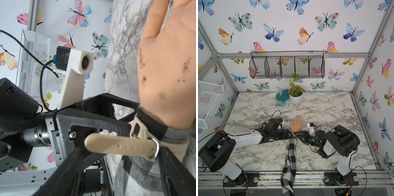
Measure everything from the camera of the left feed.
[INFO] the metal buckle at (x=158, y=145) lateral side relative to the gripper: right
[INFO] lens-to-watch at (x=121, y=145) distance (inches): 3
